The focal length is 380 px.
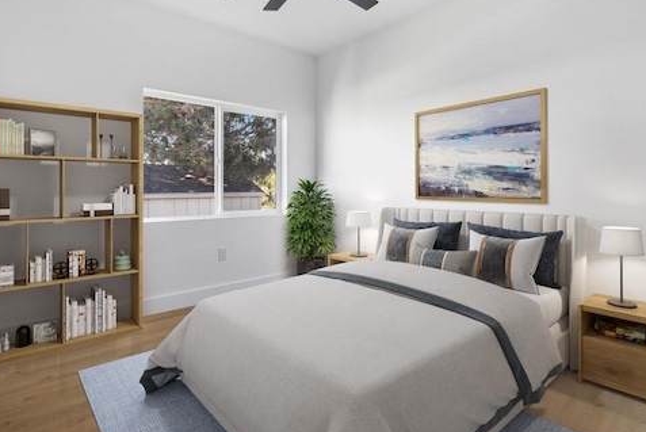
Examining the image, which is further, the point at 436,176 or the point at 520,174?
the point at 436,176

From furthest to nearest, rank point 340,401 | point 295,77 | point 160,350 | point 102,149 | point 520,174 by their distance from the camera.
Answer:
point 295,77 > point 102,149 > point 520,174 > point 160,350 > point 340,401

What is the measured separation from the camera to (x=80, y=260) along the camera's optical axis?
335 cm

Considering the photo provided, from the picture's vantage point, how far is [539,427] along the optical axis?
6.45ft

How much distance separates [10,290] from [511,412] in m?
3.40

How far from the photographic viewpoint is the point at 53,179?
3.37m

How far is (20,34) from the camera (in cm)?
314

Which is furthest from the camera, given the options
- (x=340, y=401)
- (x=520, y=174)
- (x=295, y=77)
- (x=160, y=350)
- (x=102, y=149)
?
(x=295, y=77)

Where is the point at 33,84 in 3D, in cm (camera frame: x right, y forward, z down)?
(-231, 322, -107)

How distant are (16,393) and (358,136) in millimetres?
3580

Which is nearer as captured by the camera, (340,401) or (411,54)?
(340,401)

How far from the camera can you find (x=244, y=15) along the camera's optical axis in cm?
378

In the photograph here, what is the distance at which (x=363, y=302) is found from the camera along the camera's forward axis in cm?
213

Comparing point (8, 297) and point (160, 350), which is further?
point (8, 297)

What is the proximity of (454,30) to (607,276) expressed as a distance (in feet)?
7.97

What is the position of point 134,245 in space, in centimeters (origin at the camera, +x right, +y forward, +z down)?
(-170, 366, 26)

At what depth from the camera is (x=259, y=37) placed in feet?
14.2

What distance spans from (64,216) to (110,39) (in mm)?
1608

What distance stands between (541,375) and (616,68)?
210 cm

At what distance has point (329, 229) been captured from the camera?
185 inches

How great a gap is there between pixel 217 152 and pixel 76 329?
6.95 ft

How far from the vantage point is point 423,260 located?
293 cm

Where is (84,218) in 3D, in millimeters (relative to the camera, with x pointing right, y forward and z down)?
(-1905, 3262, 8)
